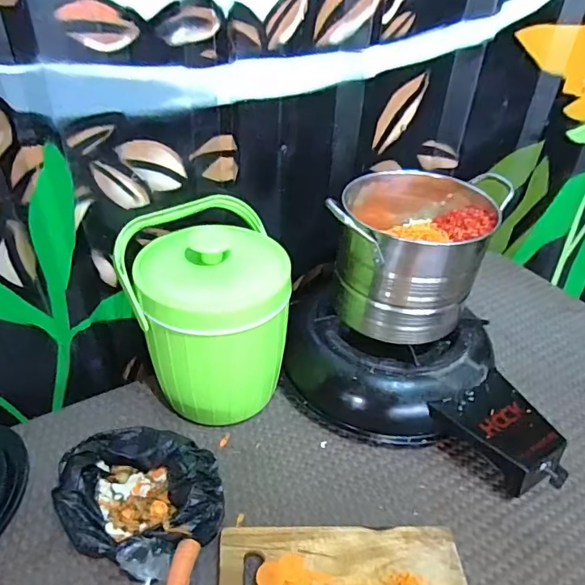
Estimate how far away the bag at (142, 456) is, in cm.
65.9
